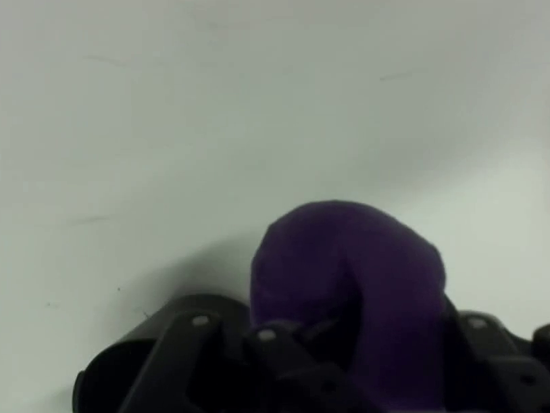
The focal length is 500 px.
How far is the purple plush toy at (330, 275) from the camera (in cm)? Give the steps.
True span ≈ 6.6 cm
Edges: (266, 232), (441, 348)
Apparent span = √((441 - 266)² + (348 - 232)²) = 210 px
Depth = focal length × true span / apparent span = 500 × 6.6 / 210 = 15.7 cm
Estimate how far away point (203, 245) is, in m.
0.34
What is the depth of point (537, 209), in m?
0.29
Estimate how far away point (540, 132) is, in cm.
28.1
